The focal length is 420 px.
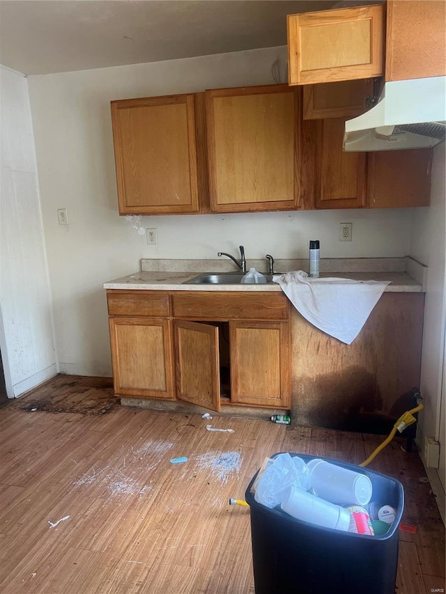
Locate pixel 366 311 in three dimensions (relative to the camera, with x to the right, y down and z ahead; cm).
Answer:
(78, 8, 230)

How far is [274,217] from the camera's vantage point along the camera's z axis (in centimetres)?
289

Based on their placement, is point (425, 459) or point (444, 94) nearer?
point (444, 94)

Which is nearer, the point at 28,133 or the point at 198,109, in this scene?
the point at 198,109

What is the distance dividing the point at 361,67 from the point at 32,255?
105 inches

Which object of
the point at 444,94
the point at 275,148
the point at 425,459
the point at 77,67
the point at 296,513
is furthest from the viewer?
the point at 77,67

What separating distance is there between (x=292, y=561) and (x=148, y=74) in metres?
2.98

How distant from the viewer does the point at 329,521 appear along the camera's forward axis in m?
1.09

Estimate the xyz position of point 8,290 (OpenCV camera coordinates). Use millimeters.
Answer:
(-1561, -46, 3088)

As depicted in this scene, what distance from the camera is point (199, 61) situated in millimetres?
2842

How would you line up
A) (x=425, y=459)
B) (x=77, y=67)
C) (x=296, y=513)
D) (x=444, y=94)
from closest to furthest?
(x=296, y=513)
(x=444, y=94)
(x=425, y=459)
(x=77, y=67)

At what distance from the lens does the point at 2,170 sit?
3.00m

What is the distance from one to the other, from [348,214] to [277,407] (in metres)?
1.32

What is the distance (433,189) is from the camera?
215 centimetres

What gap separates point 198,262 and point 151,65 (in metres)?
1.40

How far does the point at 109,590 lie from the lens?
1.49 meters

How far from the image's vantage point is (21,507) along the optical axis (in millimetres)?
1941

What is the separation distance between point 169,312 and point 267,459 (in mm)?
1504

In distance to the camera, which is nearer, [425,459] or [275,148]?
[425,459]

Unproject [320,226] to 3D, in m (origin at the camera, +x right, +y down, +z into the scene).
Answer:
(0.65, -0.47, 2.83)

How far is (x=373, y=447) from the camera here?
2.31m

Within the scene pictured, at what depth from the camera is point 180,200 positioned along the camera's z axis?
273 cm

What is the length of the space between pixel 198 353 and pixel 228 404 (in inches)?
15.2
